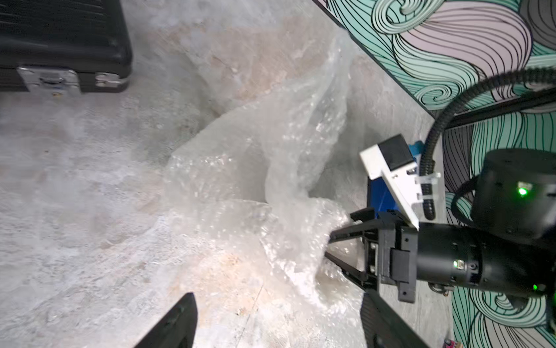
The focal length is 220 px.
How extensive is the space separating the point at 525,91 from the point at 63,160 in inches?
39.41

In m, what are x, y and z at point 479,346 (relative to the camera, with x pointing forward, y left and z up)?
(0.614, -0.566, -0.450)

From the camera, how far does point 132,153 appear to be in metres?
0.216

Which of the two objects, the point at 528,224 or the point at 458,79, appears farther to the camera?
the point at 458,79

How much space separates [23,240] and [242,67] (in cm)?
27.1

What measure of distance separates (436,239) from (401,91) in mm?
497

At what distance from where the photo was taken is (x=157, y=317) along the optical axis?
20.9 centimetres

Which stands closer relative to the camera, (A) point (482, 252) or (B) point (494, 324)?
(A) point (482, 252)

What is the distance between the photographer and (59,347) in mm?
171

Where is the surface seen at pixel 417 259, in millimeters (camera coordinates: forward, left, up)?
(211, -134, -77)

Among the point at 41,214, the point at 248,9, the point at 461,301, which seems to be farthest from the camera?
the point at 461,301

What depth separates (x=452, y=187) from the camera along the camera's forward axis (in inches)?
28.86

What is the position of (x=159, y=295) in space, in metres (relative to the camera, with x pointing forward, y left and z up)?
(0.212, 0.112, -0.108)

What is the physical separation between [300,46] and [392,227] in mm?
314

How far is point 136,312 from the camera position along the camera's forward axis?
20.0cm

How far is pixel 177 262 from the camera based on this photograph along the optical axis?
0.224m

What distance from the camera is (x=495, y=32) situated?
0.474 meters

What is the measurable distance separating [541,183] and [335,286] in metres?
0.183

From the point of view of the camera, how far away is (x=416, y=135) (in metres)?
0.616

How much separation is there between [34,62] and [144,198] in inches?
4.66

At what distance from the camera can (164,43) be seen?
0.252 meters

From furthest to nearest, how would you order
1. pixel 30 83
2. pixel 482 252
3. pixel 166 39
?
pixel 166 39 → pixel 482 252 → pixel 30 83

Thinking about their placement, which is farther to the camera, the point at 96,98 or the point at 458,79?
the point at 458,79
